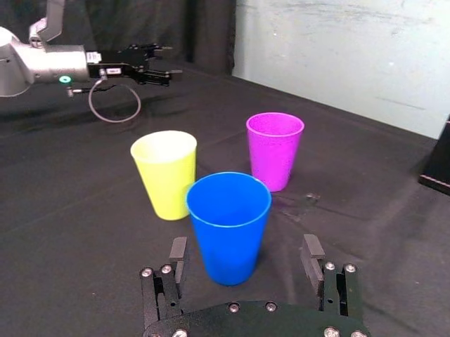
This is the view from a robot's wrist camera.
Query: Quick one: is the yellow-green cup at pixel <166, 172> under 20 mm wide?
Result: No.
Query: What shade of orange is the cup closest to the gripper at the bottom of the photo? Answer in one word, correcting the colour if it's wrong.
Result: Blue
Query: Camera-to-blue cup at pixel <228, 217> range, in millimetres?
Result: About 258 mm.
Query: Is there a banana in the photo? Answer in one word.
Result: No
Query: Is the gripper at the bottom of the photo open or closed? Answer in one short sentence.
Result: The gripper is open.
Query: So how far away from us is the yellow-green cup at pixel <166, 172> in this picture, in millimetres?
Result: About 255 mm.
